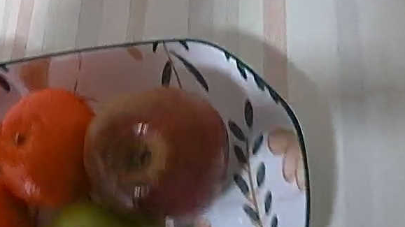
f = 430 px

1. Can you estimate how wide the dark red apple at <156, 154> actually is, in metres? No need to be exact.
approximately 0.06 meters
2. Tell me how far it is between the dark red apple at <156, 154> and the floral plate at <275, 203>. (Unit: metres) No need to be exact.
approximately 0.06 meters
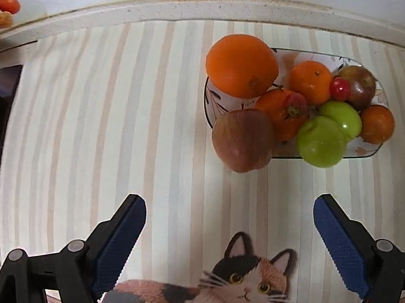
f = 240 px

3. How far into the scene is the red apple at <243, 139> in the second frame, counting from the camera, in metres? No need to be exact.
approximately 0.22 meters
